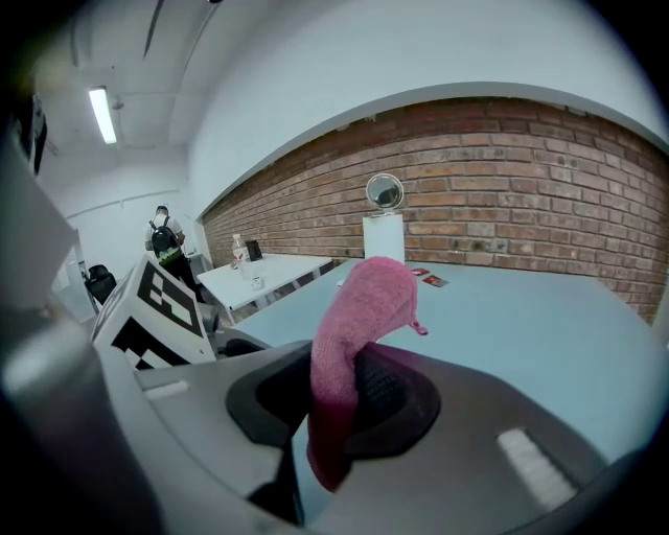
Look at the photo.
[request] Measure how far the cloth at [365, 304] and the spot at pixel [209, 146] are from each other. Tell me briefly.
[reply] Roughly 97.1 inches in a straight line.
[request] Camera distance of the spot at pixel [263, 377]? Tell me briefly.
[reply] It's about 2.0 inches away.
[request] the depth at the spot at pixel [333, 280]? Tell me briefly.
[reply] 22.7 inches from the camera.
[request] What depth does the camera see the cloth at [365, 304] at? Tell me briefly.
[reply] Estimated at 3.5 inches.
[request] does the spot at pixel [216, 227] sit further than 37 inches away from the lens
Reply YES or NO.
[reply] YES.
